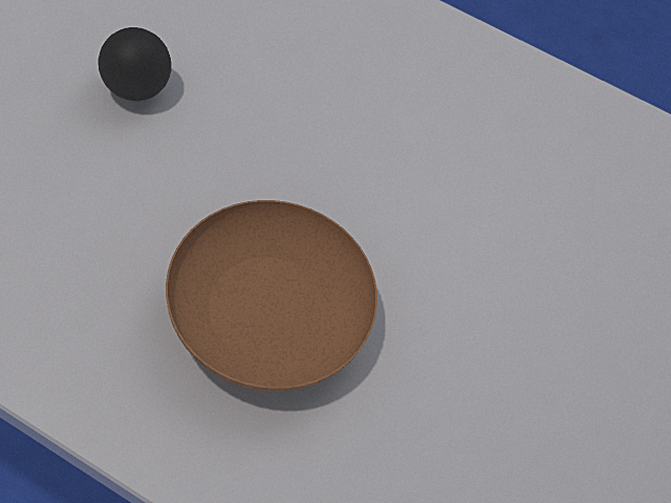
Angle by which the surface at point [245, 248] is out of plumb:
62 deg
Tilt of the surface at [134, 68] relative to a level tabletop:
49 deg
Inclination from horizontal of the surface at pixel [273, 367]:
24 deg
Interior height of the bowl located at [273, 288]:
0.031 m
